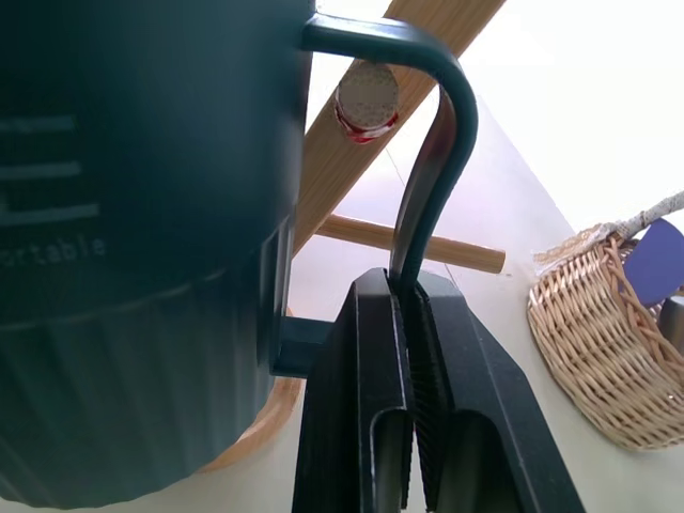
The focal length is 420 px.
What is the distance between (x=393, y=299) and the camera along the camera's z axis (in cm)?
7.8

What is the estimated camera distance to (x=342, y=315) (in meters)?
0.076

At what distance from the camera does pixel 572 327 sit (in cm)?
31.2

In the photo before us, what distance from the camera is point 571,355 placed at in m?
0.315

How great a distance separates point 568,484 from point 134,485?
8.1 centimetres

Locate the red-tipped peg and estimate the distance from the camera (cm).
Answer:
(367, 102), 9.1 cm

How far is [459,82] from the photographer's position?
0.200 ft

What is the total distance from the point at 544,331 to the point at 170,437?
1.027 ft

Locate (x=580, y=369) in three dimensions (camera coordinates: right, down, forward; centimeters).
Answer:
(18.3, 8.5, 31.4)

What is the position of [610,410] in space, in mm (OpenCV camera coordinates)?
(210, 119, 319)

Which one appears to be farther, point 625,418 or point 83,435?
point 625,418

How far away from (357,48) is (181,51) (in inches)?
0.95

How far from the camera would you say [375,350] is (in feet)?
0.215

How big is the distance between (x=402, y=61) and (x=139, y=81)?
0.036 metres

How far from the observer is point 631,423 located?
1.044 feet

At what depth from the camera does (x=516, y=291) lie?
0.403 m

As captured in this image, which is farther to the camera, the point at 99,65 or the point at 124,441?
the point at 124,441

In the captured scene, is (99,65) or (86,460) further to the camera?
(86,460)

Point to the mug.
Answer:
(138, 236)
